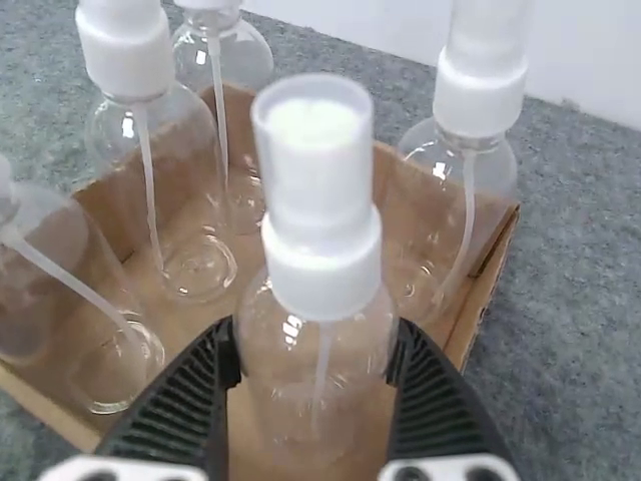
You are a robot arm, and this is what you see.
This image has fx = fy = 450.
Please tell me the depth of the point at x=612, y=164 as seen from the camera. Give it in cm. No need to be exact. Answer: about 30 cm
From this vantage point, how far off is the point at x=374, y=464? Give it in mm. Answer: about 173 mm
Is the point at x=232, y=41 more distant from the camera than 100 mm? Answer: yes
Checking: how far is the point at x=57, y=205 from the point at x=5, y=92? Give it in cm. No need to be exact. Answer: about 23 cm
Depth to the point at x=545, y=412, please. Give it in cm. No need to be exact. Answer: about 20 cm
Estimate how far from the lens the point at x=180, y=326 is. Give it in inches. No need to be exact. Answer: about 8 in
